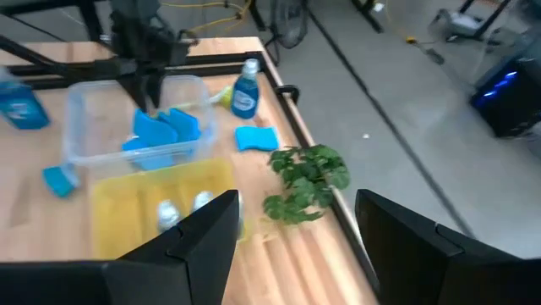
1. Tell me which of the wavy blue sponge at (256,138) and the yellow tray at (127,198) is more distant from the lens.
wavy blue sponge
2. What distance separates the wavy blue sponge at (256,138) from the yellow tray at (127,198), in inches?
13
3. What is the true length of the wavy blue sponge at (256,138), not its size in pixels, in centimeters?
10
